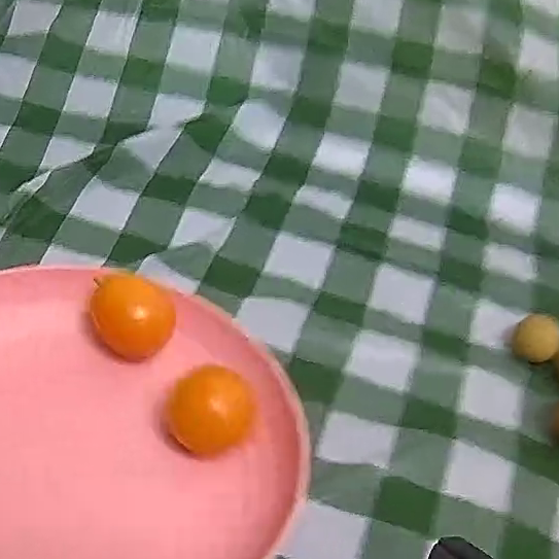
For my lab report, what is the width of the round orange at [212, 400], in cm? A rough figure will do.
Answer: About 4 centimeters, judging by the image.
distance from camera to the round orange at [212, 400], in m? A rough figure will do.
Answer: 0.32 meters.
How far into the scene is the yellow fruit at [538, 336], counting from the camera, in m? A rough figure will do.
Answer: Maybe 0.39 meters.
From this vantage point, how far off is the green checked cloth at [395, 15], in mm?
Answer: Close to 491 millimeters.
